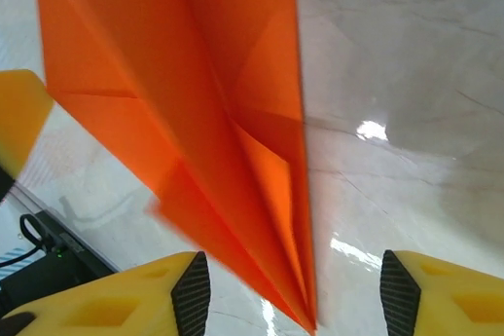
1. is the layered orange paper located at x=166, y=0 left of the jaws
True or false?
true
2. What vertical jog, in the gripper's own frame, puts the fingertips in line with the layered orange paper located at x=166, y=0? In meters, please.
Around 0.054 m up, I think.
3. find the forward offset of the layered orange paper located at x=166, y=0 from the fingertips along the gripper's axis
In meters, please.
0.064 m ahead.
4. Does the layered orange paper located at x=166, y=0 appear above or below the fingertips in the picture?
In the picture, the layered orange paper located at x=166, y=0 is above the fingertips.
